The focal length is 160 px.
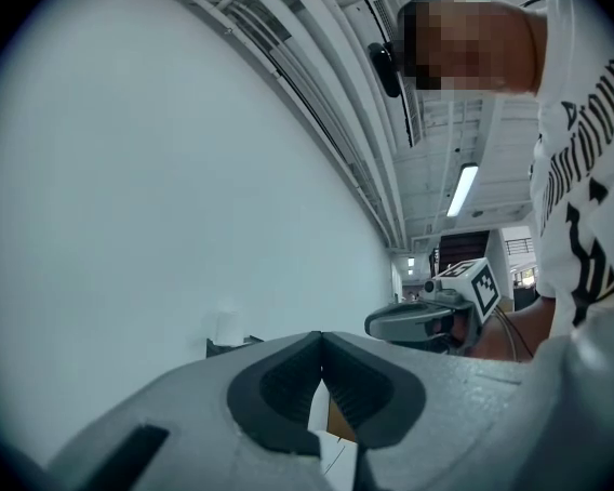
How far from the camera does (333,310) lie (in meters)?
1.15

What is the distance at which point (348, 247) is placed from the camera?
1538 mm

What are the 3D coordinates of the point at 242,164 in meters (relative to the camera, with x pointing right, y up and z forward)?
(-0.276, 0.344, 0.644)

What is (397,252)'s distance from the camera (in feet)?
12.59

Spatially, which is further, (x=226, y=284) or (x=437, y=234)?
(x=437, y=234)

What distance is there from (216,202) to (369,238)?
2.13m

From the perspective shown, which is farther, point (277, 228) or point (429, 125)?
point (429, 125)

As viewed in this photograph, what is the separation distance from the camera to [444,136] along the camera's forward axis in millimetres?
1239

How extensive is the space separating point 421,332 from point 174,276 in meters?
0.57

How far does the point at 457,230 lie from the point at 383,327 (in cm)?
403.8

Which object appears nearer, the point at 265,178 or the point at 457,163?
the point at 265,178

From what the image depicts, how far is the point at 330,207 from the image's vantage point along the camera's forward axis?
1.31 metres

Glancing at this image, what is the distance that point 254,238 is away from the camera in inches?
26.11

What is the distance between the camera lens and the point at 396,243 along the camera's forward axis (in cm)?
337.6

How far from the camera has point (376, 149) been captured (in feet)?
4.52

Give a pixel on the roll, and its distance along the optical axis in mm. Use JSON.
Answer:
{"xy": [229, 326], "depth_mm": 488}

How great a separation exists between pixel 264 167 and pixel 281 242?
1.248ft

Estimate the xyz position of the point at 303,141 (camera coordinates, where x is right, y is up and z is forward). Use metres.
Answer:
(-0.037, 0.758, 1.082)
